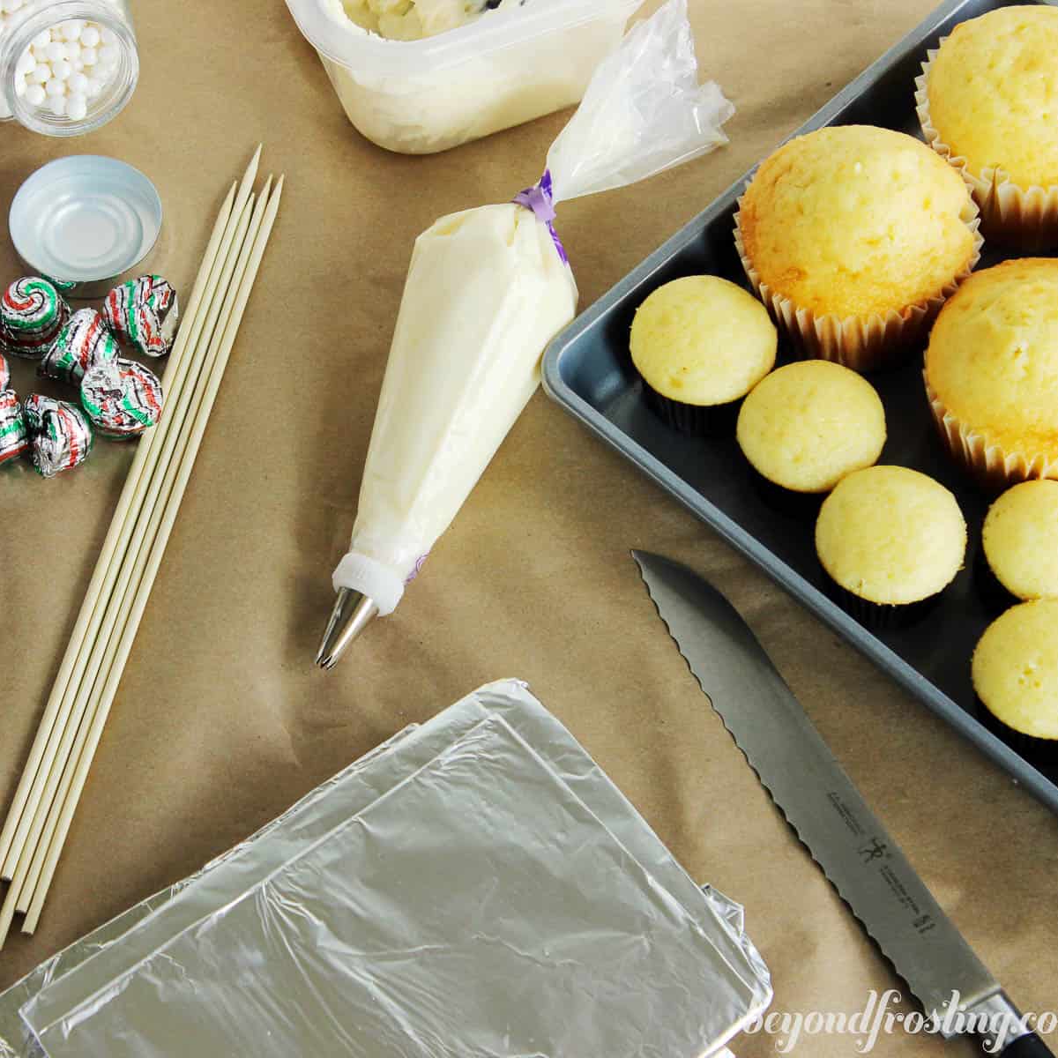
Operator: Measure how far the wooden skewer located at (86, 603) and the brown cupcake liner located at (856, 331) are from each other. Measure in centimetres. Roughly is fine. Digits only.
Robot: 26
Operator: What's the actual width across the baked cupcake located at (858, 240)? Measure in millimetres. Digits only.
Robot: 73
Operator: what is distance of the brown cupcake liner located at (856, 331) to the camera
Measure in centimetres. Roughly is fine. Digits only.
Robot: 61
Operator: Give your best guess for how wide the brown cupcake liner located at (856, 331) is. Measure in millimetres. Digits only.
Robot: 69
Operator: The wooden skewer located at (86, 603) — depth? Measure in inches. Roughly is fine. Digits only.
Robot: 24
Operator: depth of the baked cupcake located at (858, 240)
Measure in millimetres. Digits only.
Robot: 587
